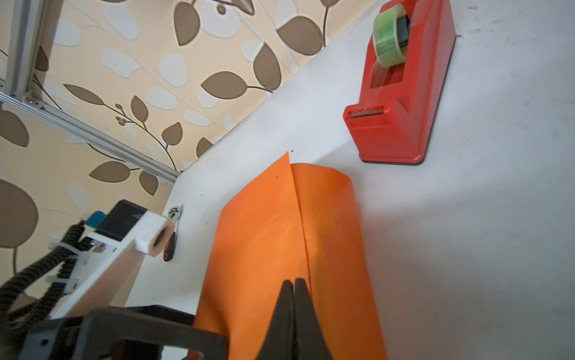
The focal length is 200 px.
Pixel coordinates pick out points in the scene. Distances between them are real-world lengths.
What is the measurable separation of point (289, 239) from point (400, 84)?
0.15 metres

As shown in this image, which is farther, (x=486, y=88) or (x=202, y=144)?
(x=202, y=144)

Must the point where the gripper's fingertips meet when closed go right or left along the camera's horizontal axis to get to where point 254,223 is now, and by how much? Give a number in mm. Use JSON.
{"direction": "left", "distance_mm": 31}

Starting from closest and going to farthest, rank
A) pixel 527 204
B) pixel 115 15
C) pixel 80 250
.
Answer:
pixel 527 204, pixel 80 250, pixel 115 15

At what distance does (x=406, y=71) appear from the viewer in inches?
6.68

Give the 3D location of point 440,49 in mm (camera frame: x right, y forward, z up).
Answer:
(133, 183, 107)

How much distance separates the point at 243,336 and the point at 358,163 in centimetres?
18.0

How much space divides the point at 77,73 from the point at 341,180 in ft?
2.33

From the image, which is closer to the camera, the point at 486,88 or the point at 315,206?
the point at 315,206

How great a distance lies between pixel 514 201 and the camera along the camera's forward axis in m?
0.13

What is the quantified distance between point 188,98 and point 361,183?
1.754ft

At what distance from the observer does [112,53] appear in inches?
18.27

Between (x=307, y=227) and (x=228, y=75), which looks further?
(x=228, y=75)

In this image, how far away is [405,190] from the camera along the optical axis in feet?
0.59

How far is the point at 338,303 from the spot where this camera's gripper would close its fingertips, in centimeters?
4.0

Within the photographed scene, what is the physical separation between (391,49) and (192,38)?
447mm

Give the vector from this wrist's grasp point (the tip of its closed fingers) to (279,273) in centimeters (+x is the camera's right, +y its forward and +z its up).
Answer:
(-0.8, 3.4, -0.8)

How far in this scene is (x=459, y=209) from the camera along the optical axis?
149mm

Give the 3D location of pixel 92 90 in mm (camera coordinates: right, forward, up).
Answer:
(-537, 532, 209)

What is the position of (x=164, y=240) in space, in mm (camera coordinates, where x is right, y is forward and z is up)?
(-125, 194, -59)

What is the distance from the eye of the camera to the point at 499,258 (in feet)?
0.41

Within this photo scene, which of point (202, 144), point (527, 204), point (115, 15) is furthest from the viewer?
point (202, 144)

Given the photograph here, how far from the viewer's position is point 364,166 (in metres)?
0.22

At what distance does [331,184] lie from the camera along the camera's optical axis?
16.3 cm

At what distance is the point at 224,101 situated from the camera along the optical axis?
558 mm

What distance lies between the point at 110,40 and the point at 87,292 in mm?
536

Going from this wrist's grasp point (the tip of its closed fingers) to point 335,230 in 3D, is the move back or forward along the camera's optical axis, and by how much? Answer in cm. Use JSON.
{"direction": "forward", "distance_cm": 4.8}
